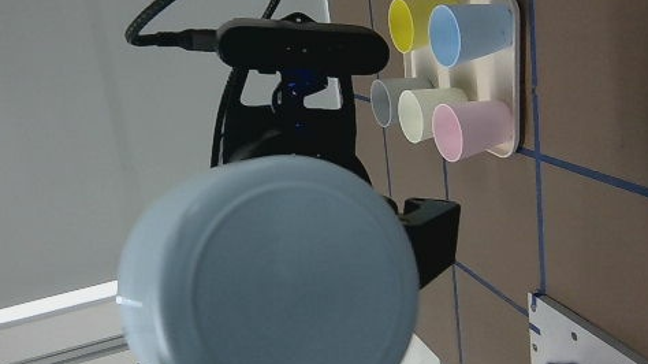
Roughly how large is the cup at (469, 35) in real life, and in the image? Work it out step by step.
Physical size ~ 10.0 cm
Opposite edges: (429, 35), (511, 35)
Apparent size = 511 - 429 = 82 px
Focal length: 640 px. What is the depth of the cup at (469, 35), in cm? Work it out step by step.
Distance from the camera = focal length * physical size / apparent size = 640 * 10.0 / 82 = 78.0 cm
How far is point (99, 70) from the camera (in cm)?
221.1
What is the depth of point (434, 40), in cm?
81.2
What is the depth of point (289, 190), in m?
0.176
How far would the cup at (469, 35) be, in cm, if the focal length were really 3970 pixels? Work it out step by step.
Distance from the camera = focal length * physical size / apparent size = 3970 * 10.0 / 82 = 484.1 cm
